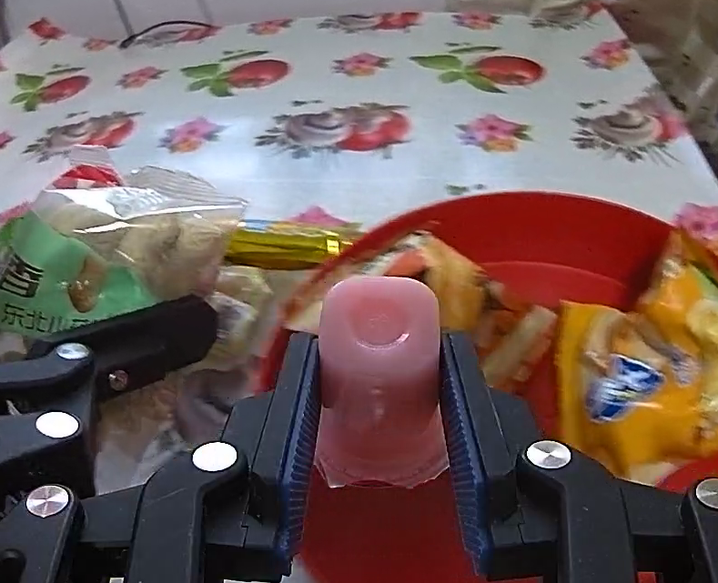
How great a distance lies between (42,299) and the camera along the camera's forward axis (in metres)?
0.129

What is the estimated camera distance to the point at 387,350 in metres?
0.108

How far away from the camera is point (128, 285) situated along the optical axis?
134 mm

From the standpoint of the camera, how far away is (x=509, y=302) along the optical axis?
23.0 cm

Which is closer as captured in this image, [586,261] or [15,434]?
[15,434]

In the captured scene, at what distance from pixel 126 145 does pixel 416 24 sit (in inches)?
13.54

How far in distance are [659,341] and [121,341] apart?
0.188 metres

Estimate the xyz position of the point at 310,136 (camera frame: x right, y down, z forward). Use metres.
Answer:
(-0.038, -0.118, 0.419)

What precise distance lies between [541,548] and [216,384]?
0.221m

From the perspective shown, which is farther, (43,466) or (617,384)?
(617,384)

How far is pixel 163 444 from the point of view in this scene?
24.6cm

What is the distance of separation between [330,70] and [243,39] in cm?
15.5

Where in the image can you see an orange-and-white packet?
[450,286]

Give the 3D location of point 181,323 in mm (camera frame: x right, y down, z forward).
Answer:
(-46, 9, 140)

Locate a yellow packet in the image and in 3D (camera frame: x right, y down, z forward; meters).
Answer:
[667,366], at (0.115, 0.032, 0.189)

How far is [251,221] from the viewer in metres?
0.350

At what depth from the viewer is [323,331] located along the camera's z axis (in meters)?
0.112

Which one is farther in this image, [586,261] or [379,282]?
[586,261]

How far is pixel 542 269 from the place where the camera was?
11.28 inches
